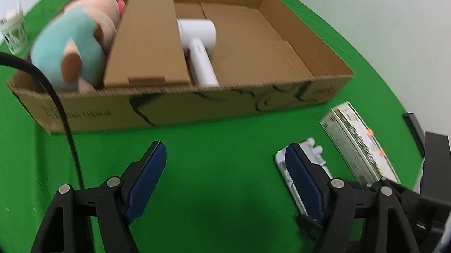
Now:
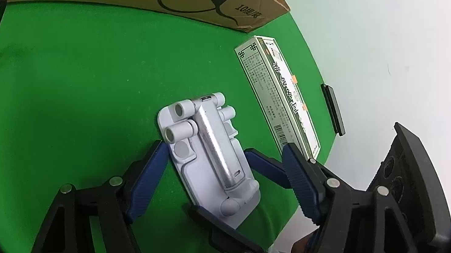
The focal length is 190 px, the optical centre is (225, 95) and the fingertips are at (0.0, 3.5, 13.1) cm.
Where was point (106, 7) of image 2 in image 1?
[219, 121]
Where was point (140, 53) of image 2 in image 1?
[254, 150]
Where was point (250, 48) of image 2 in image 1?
[330, 120]
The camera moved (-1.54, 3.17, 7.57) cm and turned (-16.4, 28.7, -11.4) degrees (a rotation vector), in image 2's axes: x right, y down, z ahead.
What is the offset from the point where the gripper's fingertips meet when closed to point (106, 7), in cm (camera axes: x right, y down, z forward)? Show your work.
In image 1: (219, 121)
Lens distortion: too large to triangulate
Depth by eye: about 12.3 cm
Right of the camera: about -10.0 cm
Down from the camera: about -7.4 cm
From the fingertips = (right, down, depth) - fingertips = (-10.0, -7.4, 12.3) - (0.0, 3.5, 13.1) = (-10.0, -10.9, -0.8) cm
Is that point where the fingertips would close? no
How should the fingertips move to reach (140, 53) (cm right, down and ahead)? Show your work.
In image 1: (254, 150)
Lens distortion: too large to triangulate
Depth by eye: about 13.8 cm
Right of the camera: about -6.8 cm
Down from the camera: about -3.3 cm
From the fingertips = (right, down, depth) - fingertips = (-6.8, -3.3, 13.8) - (0.0, 3.5, 13.1) = (-6.8, -6.8, 0.7) cm
Is that point where the fingertips would close? no
